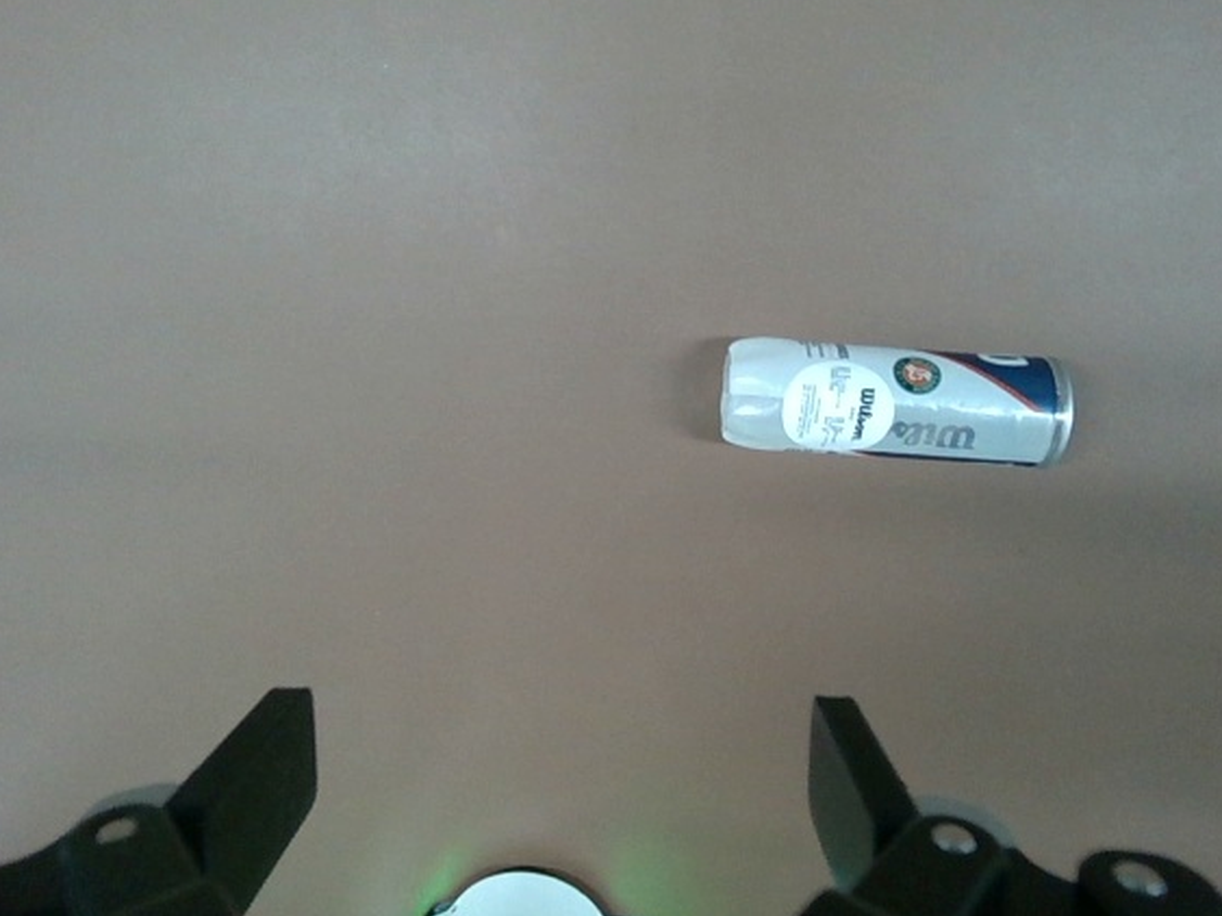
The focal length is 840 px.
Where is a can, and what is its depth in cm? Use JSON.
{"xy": [815, 396], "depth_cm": 53.1}
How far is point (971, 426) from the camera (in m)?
0.529
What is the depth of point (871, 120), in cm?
56.0
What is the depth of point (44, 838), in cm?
74.0
